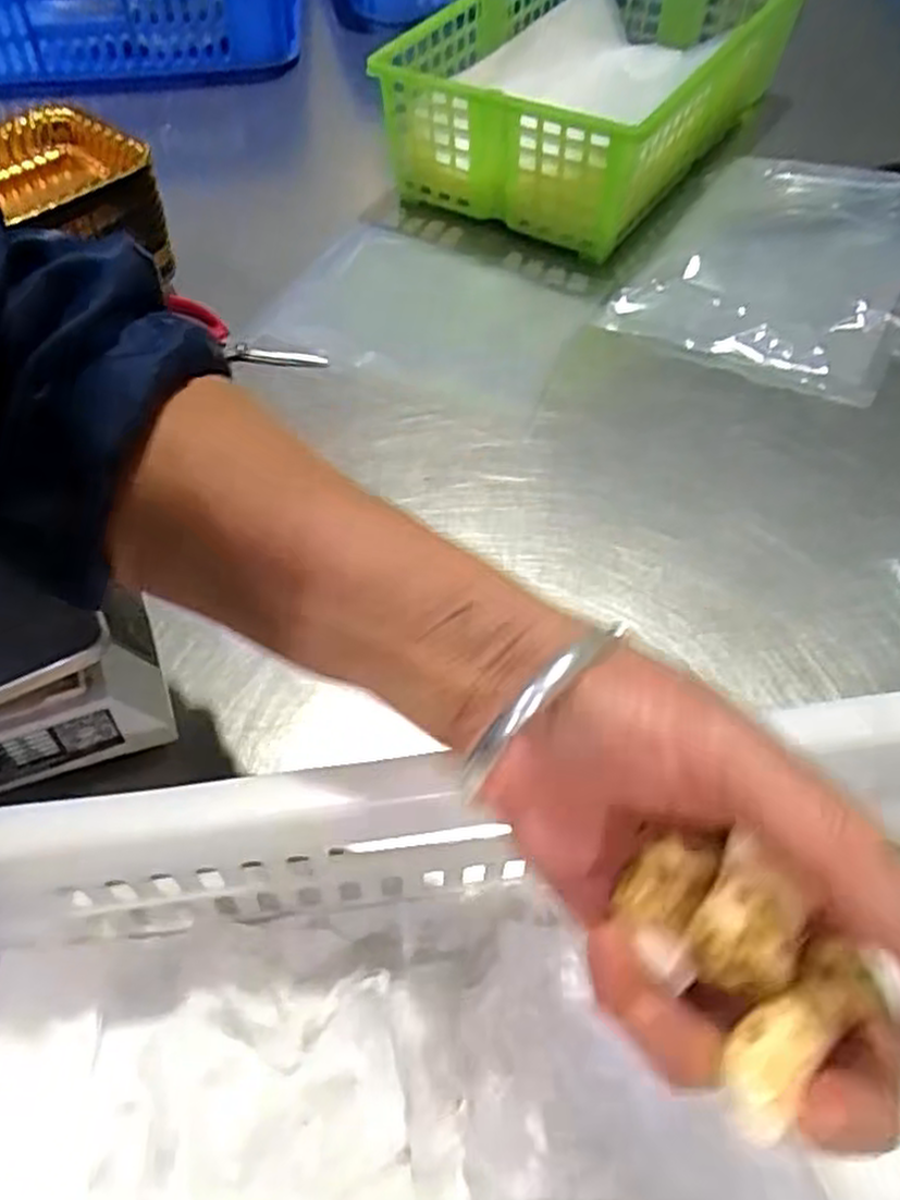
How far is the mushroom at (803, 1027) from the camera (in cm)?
18.4
